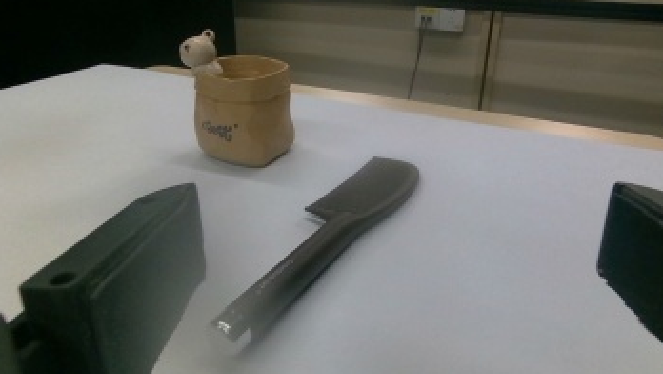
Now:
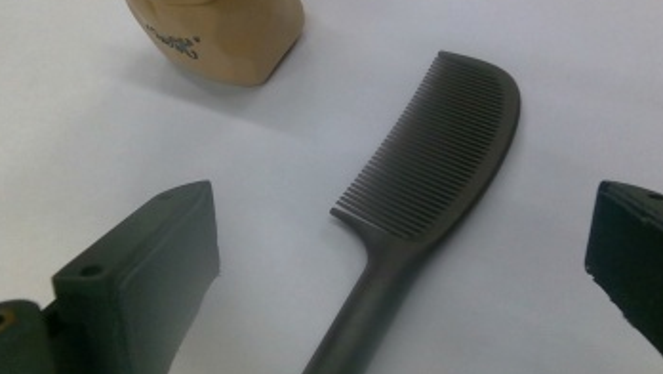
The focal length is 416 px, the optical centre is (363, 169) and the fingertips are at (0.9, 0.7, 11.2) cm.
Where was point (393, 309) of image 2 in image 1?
[339, 245]
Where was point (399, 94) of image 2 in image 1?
[349, 171]
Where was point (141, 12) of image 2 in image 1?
[205, 112]
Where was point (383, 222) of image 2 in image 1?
[336, 208]
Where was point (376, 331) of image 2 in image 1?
[328, 251]
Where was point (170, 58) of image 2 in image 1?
[207, 150]
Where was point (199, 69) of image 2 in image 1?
[227, 151]
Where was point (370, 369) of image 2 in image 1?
[322, 278]
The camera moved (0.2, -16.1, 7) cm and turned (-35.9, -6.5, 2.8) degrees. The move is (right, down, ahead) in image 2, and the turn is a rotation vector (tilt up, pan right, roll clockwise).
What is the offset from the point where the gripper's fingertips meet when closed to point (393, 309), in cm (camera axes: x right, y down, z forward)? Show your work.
Match in image 1: (339, 245)
Lens distortion: small
Corrected for the turn = (339, 245) rotated by (35.9, 6.5, -2.8) degrees = (385, -30)
Shift in y = -30 - 309 = -339 px
Pixels from centre = -30 - 169 = -199 px
Depth = (focal length · move down - pixels from centre · move ahead) / shift = (416 · (-16.1) - (-199) · 7) / (-339) = (-6697.6 - (-1393)) / (-339) = -5304.6 / (-339) = 15.6 cm
Right of the camera = (x - centre x) · depth / focal length = (393 - 363) · 15.6 / 416 = 1.1 cm
Down from the camera = (y - centre y) · depth / focal length = (309 - 169) · 15.6 / 416 = 5.2 cm
From the fingertips = (right, down, depth) - fingertips = (1.1, 5.2, 15.6) - (0.9, 0.7, 11.2) = (0.2, 4.5, 4.4) cm
Between the fingers? no
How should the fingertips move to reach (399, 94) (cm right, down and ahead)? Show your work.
Match in image 1: (349, 171)
Lens distortion: small
Corrected for the turn = (349, 171) rotated by (35.9, 6.5, -2.8) degrees = (393, -130)
Shift in y = -130 - 94 = -224 px
Pixels from centre = -130 - 169 = -299 px
Depth = (focal length · move down - pixels from centre · move ahead) / shift = (416 · (-16.1) - (-299) · 7) / (-224) = (-6697.6 - (-2093)) / (-224) = -4604.6 / (-224) = 20.6 cm
Right of the camera = (x - centre x) · depth / focal length = (399 - 363) · 20.6 / 416 = 1.8 cm
Down from the camera = (y - centre y) · depth / focal length = (94 - 169) · 20.6 / 416 = -3.7 cm
From the fingertips = (right, down, depth) - fingertips = (1.8, -3.7, 20.6) - (0.9, 0.7, 11.2) = (0.9, -4.4, 9.4) cm
Between the fingers? no
